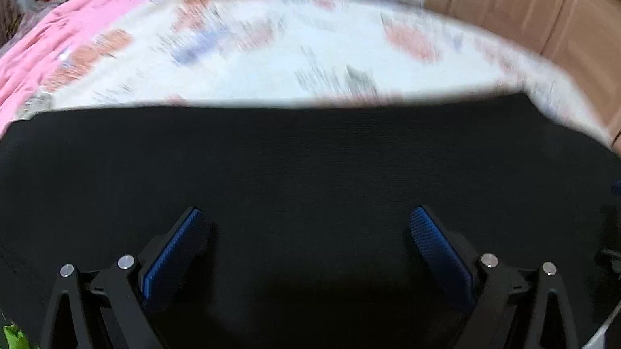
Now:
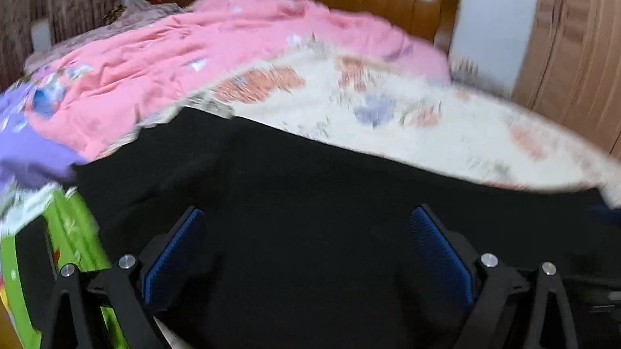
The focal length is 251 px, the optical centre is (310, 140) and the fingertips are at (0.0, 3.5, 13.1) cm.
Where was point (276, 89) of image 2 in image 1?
[100, 58]
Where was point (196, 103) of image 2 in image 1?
[30, 104]
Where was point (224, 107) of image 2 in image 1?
[48, 99]
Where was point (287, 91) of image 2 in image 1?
[110, 56]
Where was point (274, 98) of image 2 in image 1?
[97, 69]
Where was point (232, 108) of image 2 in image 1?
[54, 97]
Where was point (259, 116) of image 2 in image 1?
[74, 96]
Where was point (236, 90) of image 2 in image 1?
[63, 75]
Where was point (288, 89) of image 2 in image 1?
[112, 54]
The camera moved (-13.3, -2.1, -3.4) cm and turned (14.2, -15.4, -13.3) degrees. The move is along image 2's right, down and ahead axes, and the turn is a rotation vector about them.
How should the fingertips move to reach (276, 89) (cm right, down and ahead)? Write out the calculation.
Same point in image 1: (100, 58)
Lens distortion: too large to triangulate
Depth by eye: about 35.3 cm
Right of the camera = (x - centre x) * depth / focal length = (276 - 310) * 35.3 / 251 = -4.8 cm
Down from the camera = (y - centre y) * depth / focal length = (89 - 140) * 35.3 / 251 = -7.2 cm
Offset = (right, down, depth) - fingertips = (-4.8, -7.2, 35.3) - (0.0, 3.5, 13.1) = (-4.8, -10.7, 22.2) cm
If I closed now, would that point be between the fingertips? no
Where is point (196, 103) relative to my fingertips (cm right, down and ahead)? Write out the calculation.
Same point in image 1: (30, 104)
Lens distortion: too large to triangulate
Depth by eye: about 28.2 cm
Right of the camera: about -13.9 cm
Down from the camera: about -4.6 cm
Offset = (right, down, depth) - fingertips = (-13.9, -4.6, 28.2) - (0.0, 3.5, 13.1) = (-13.9, -8.1, 15.1) cm
If I closed now, would that point be between the fingertips? no
